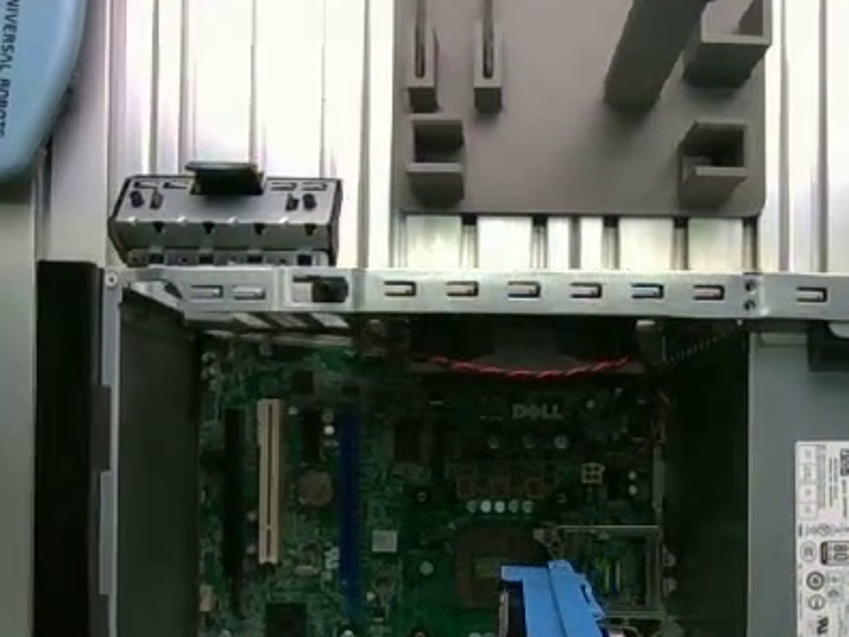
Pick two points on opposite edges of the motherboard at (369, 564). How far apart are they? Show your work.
Actual span: about 24.4 cm
Edge pixels: (202, 562), (663, 570)
Apparent span = sqrt((663 - 202)^2 + (570 - 562)^2) = 461 px
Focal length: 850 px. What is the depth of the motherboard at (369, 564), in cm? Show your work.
Distance = focal length * actual span / apparent span = 850 * 24.4 / 461 = 45.0 cm
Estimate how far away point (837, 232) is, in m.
0.479
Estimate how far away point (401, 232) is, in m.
0.473
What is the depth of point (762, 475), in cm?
31.8
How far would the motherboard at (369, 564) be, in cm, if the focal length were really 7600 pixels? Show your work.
Distance = focal length * actual span / apparent span = 7600 * 24.4 / 461 = 402.3 cm
